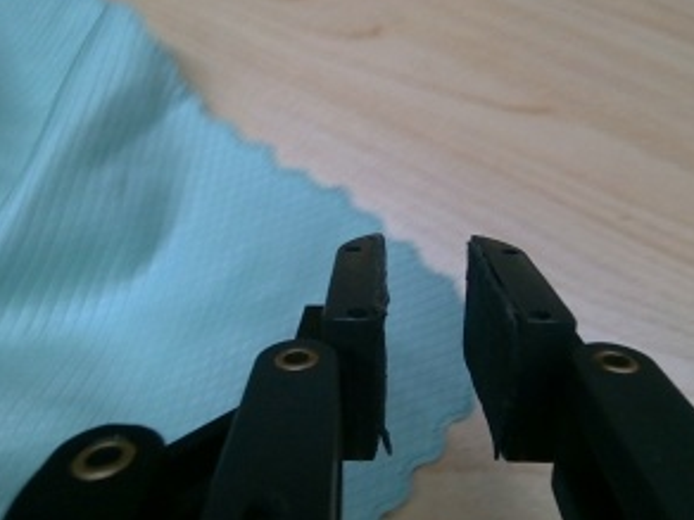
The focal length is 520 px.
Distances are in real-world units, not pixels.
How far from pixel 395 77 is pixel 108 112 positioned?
0.089 m

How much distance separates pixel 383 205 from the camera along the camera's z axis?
0.154 meters

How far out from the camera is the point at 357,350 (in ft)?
0.249

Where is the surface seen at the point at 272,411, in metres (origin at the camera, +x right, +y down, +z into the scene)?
(-0.009, 0.018, 0.061)

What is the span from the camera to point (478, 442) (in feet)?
0.415

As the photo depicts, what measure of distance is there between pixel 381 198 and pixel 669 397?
0.105 meters

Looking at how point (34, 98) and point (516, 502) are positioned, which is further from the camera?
point (34, 98)

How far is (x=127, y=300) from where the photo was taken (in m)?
0.146

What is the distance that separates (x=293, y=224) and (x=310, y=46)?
69 mm

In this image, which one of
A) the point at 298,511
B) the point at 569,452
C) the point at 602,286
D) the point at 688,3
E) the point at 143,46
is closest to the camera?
the point at 298,511

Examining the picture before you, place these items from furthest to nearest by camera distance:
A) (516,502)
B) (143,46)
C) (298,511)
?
(143,46)
(516,502)
(298,511)

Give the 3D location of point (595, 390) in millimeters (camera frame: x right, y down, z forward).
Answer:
(31, 17, 63)

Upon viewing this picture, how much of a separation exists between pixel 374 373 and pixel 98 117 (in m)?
0.122

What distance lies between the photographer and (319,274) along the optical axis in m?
0.143

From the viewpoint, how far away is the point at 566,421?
0.231 ft

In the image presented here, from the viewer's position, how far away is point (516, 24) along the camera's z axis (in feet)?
0.594

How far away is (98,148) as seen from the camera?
0.505ft

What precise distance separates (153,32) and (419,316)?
0.136m

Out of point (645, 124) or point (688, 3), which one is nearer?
point (645, 124)

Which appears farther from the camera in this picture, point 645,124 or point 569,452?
point 645,124

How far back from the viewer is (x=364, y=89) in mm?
172

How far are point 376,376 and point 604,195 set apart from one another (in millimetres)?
113

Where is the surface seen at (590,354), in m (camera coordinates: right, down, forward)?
(0.034, 0.013, 0.070)
